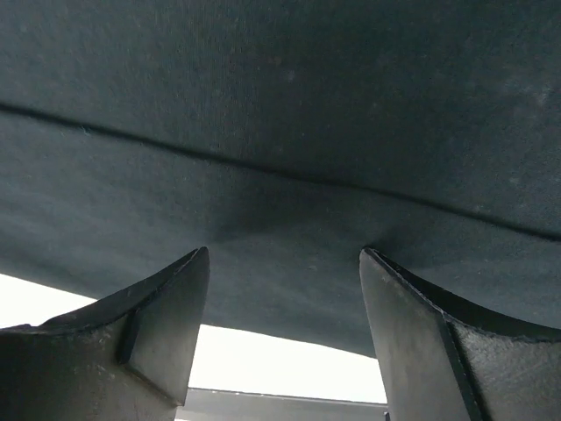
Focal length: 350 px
Euclidean distance the spot at 530,25 to the spot at 11,167 (m) = 0.180
z offset the spot at 149,225 from the spot at 530,25 (m) = 0.071
estimated depth of the spot at 131,163 (m) = 0.127
depth of the spot at 11,167 (m) = 0.138
the spot at 131,163 → the spot at 443,190 length (m) = 0.111
the spot at 149,225 to the spot at 486,238 straight line (m) = 0.136
the spot at 486,238 range from camera (m) = 0.126
depth reading for the spot at 443,190 (m) = 0.115
